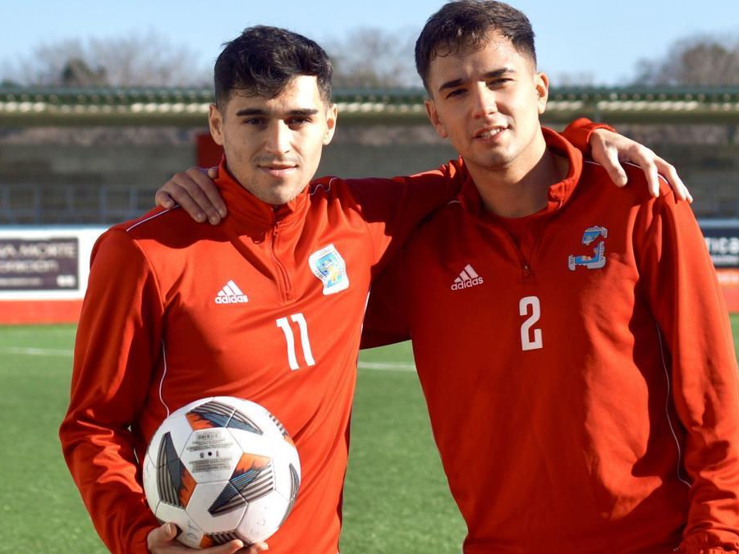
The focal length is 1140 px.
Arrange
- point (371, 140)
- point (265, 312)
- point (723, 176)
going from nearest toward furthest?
1. point (265, 312)
2. point (723, 176)
3. point (371, 140)

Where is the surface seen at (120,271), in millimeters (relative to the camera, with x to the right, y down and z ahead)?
(-641, -15, 2955)

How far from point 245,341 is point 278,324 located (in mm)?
114

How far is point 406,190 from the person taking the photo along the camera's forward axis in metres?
3.61

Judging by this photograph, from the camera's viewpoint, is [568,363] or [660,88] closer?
[568,363]

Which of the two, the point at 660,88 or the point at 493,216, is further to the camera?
the point at 660,88

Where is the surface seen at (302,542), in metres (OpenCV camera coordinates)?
(-0.18, 0.71, 3.07)

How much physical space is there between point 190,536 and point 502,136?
131cm

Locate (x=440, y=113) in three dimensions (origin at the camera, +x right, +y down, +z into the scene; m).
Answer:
(0.20, -0.45, 3.15)

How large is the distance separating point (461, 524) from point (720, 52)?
64449 millimetres

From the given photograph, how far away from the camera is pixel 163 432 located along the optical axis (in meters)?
2.65

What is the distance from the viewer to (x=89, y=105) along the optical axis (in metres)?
25.8

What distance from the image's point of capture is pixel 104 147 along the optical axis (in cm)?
3143

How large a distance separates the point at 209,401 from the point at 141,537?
0.36 metres

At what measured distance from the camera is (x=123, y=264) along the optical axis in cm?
296

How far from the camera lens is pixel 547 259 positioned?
9.85 feet

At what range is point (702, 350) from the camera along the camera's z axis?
2.80 m

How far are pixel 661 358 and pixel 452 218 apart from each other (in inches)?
29.6

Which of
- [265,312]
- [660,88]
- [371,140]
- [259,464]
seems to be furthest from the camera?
[371,140]

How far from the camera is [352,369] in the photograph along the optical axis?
132 inches

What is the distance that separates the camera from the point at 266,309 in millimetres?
3075

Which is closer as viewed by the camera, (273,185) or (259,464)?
(259,464)

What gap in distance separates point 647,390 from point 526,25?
1048mm
